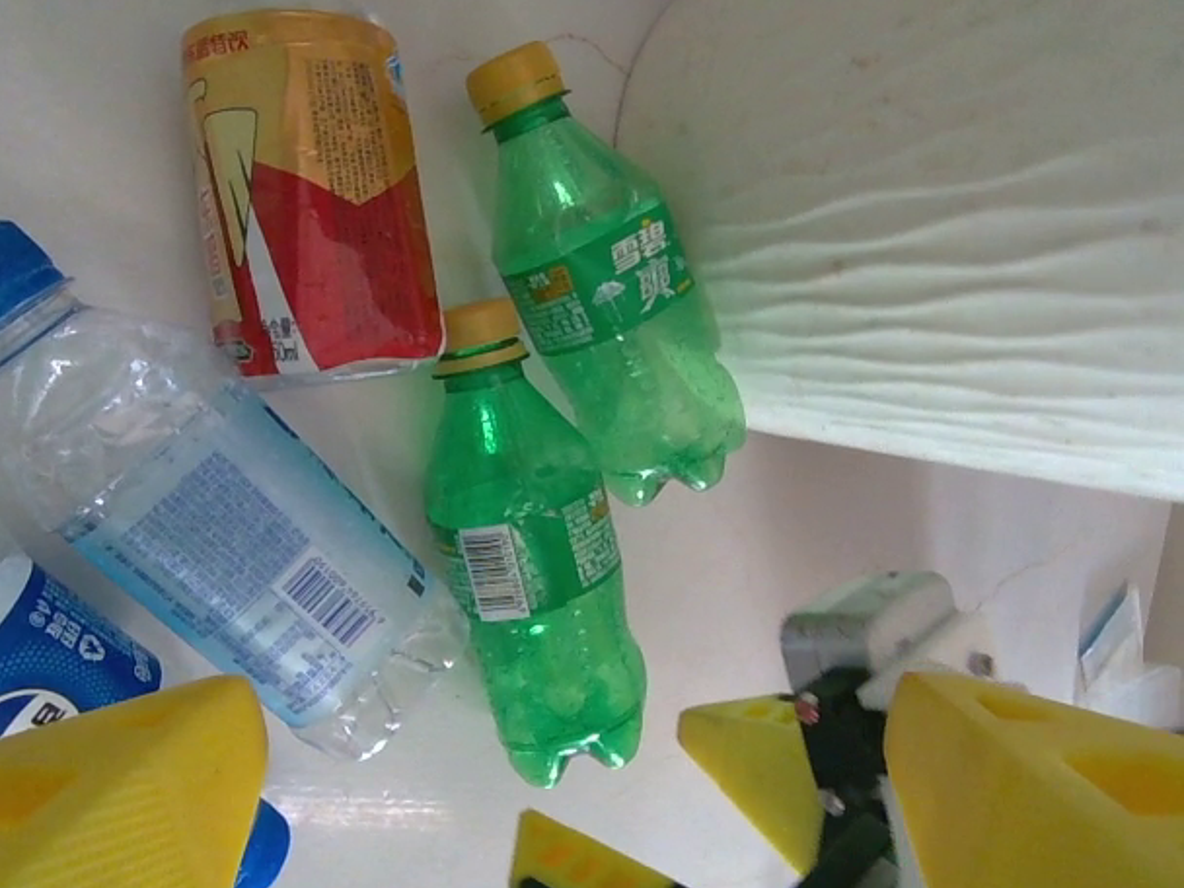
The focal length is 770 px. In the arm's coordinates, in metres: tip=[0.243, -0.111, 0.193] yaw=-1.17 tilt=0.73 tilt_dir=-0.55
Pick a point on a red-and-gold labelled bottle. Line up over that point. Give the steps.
Red-and-gold labelled bottle: pixel (310, 197)
Spot straight below the gripper: (290, 554)
Offset right in the picture: about 0.007 m
Offset up in the picture: about 0.088 m
Picture right, in the arm's axes = (cos(yaw), sin(yaw)) = (cos(-1.17), sin(-1.17)) = (0.390, -0.921)
Picture up, in the arm's axes = (-sin(yaw), cos(yaw)) = (0.921, 0.390)
Move = offset right * picture right + offset up * picture up = 0.007 * (0.390, -0.921) + 0.088 * (0.921, 0.390) = (0.084, 0.028) m
Goal = tip + move = (0.243, -0.111) + (0.084, 0.028) = (0.327, -0.083) m
Length of the move = sqrt(0.084^2 + 0.028^2) = 0.089 m
Lined up already (within 0.02 m)? 0.089 >= 0.02, so no
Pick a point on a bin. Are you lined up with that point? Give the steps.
Bin: pixel (951, 219)
Spot straight below the gripper: (290, 554)
Offset right in the picture: about 0.144 m
Offset up in the picture: about 0.082 m
Picture right, in the arm's axes = (cos(yaw), sin(yaw)) = (cos(-1.17), sin(-1.17)) = (0.390, -0.921)
Picture up, in the arm's axes = (-sin(yaw), cos(yaw)) = (0.921, 0.390)
Move = offset right * picture right + offset up * picture up = 0.144 * (0.390, -0.921) + 0.082 * (0.921, 0.390) = (0.132, -0.101) m
Goal = tip + move = (0.243, -0.111) + (0.132, -0.101) = (0.375, -0.212) m
Length of the move = sqrt(0.132^2 + (-0.101)^2) = 0.166 m
Lined up (within 0.02 m)? 0.166 >= 0.02, so no
